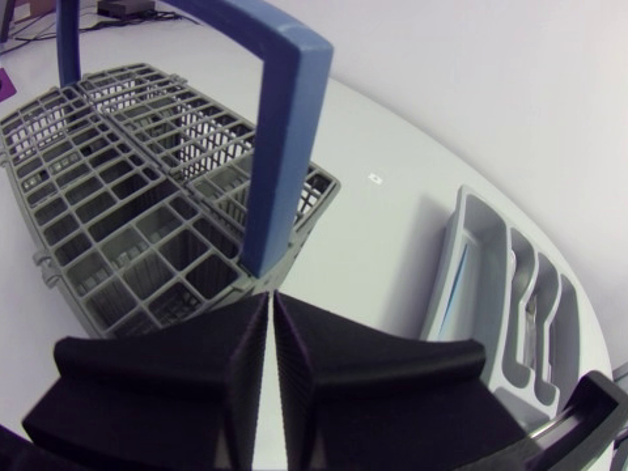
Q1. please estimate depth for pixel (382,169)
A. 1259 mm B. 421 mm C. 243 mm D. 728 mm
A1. B. 421 mm

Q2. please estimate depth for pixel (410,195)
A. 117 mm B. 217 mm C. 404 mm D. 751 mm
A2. C. 404 mm

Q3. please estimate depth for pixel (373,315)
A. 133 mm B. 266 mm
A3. B. 266 mm

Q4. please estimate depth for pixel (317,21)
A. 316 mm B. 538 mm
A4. B. 538 mm

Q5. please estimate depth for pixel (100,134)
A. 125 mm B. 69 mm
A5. A. 125 mm

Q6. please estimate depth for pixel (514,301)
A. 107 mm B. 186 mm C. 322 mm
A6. C. 322 mm

